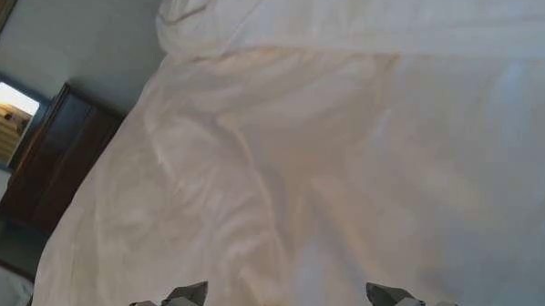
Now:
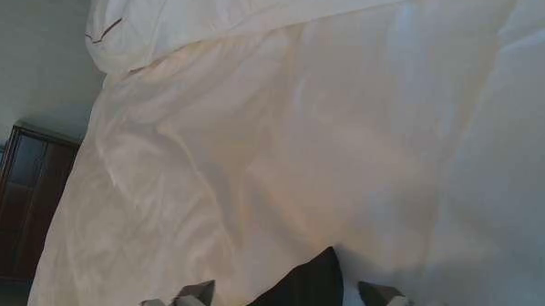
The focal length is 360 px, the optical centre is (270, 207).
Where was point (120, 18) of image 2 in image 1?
[203, 8]
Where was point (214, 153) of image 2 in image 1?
[275, 157]
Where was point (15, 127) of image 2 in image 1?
[66, 84]
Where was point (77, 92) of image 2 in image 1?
[130, 64]
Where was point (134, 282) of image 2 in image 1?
[163, 261]
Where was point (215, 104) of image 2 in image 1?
[284, 110]
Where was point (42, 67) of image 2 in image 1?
[103, 34]
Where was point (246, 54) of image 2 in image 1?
[326, 69]
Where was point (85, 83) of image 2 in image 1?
[139, 57]
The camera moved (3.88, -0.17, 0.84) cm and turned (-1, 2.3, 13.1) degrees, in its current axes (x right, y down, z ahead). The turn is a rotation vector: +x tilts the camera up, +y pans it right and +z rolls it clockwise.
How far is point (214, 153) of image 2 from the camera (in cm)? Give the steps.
Same point in image 1: (275, 157)
Lens distortion: small
With the camera's turn undone = (275, 157) rotated by (1, -2.3, -13.1) degrees = (248, 152)
Shift in x = 248 - 214 = 34 px
Pixels from centre = 248 - 270 = -22 px
Depth = (focal length * move right - pixels from centre * move ahead) / shift = (360 * 3.88 - (-22) * 0.84) / 34 = (1396.8 - (-18.48)) / 34 = 1415.28 / 34 = 41.6 cm
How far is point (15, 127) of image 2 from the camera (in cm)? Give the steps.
Same point in image 1: (66, 84)
Lens distortion: small
With the camera's turn undone = (66, 84) rotated by (1, -2.3, -13.1) degrees = (21, 127)
Shift in x = 21 - 15 = 6 px, too small to triangulate
Estimated depth ~ 237.3 cm
